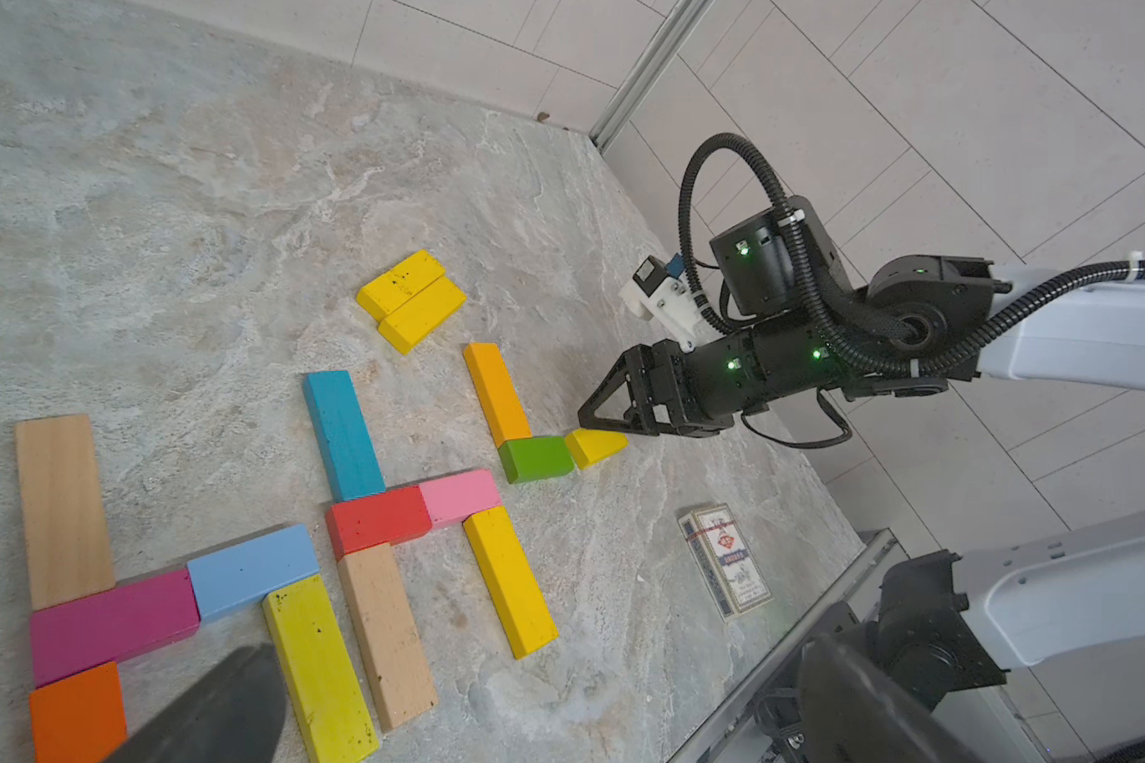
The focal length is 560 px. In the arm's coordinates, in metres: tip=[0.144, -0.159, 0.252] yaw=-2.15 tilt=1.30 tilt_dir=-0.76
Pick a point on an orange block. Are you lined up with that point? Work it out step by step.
Orange block: at (78, 712)
Going straight down, the gripper lands: below the image
Offset right in the image ≈ -0.077 m
Offset up in the image ≈ 0.031 m
Image right, in the arm's axes = (cos(yaw), sin(yaw)) = (cos(-2.15), sin(-2.15)) = (-0.547, -0.837)
Image up, in the arm's axes = (-sin(yaw), cos(yaw)) = (0.837, -0.547)
Move = offset right × image right + offset up × image up = -0.077 × (-0.547, -0.837) + 0.031 × (0.837, -0.547) = (0.068, 0.047) m
Target = tip + move = (0.144, -0.159) + (0.068, 0.047) = (0.212, -0.112) m
Length of the move = √(0.068² + 0.047²) = 0.083 m
Lined up (within 0.02 m)? 0.083 ≥ 0.02, so no
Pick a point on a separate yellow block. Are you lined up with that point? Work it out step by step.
Separate yellow block: at (385, 294)
Going straight down, the gripper lands: below the image
Offset right in the image ≈ -0.005 m
Offset up in the image ≈ 0.317 m
Image right, in the arm's axes = (cos(yaw), sin(yaw)) = (cos(-2.15), sin(-2.15)) = (-0.547, -0.837)
Image up, in the arm's axes = (-sin(yaw), cos(yaw)) = (0.837, -0.547)
Move = offset right × image right + offset up × image up = -0.005 × (-0.547, -0.837) + 0.317 × (0.837, -0.547) = (0.268, -0.169) m
Target = tip + move = (0.144, -0.159) + (0.268, -0.169) = (0.412, -0.328) m
Length of the move = √(0.268² + (-0.169)²) = 0.317 m
Lined up (within 0.02 m)? 0.317 ≥ 0.02, so no
